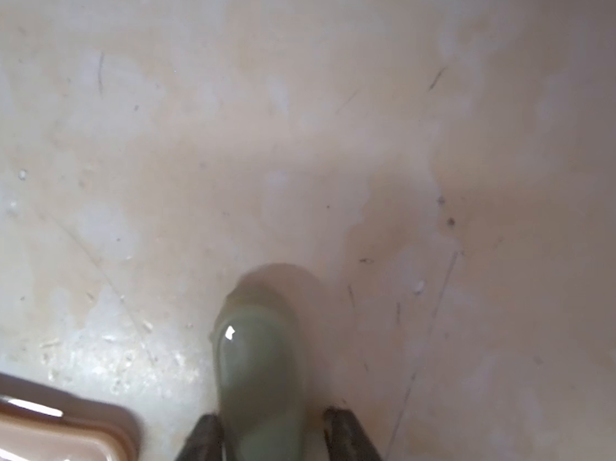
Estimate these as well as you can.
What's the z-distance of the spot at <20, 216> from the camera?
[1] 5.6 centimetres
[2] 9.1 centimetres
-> 2
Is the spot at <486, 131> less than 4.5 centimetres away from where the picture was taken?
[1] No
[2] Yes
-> 1
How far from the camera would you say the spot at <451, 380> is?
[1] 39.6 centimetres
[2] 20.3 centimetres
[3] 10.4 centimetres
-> 3
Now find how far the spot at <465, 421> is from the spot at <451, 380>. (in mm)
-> 12 millimetres
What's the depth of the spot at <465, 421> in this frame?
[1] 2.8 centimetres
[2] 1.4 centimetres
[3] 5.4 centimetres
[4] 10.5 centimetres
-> 4
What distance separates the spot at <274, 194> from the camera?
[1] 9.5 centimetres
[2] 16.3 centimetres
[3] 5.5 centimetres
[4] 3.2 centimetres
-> 1
